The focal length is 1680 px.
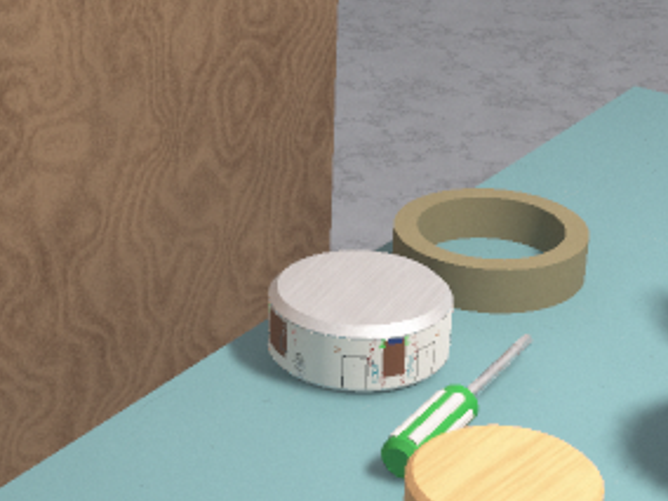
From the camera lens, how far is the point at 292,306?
75.3 cm

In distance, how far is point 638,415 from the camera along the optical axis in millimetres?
745

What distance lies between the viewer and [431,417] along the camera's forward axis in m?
0.699

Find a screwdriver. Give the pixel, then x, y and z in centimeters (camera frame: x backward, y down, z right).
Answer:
[443, 412], at (-70.4, 6.8, 4.6)

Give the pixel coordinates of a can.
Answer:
(358, 321)

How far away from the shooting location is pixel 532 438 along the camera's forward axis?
0.488 metres
